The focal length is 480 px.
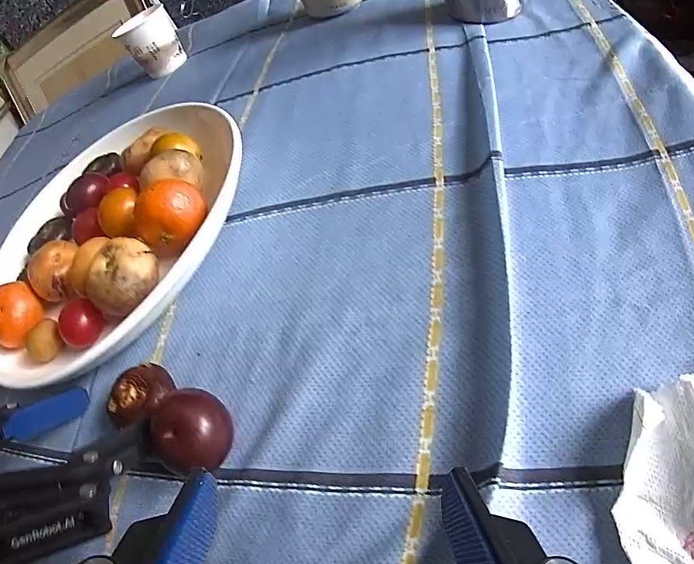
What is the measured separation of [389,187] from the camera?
0.272 metres

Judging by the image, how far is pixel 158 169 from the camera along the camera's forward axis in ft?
0.941

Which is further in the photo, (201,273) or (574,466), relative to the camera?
(201,273)

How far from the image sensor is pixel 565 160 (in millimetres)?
243

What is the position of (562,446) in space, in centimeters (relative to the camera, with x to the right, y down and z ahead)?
(8.4, 6.0, 16.2)

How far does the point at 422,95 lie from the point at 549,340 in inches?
8.04

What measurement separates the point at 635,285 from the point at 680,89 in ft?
0.505

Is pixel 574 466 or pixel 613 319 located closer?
pixel 574 466

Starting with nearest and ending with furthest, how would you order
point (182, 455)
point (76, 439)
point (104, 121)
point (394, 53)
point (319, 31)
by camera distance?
point (182, 455)
point (76, 439)
point (394, 53)
point (319, 31)
point (104, 121)

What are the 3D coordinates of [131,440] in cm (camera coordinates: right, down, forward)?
(-9.7, 6.9, 19.1)

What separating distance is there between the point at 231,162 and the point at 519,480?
0.754ft

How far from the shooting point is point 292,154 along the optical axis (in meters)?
0.323

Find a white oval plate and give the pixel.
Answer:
(35, 371)

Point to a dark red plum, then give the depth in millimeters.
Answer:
(194, 429), 184 millimeters

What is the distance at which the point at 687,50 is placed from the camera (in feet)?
3.627

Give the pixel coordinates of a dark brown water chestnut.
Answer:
(136,391)

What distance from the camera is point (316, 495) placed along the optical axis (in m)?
0.182

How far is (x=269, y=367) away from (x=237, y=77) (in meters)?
0.330

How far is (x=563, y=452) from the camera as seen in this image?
0.160 m

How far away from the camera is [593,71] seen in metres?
0.277
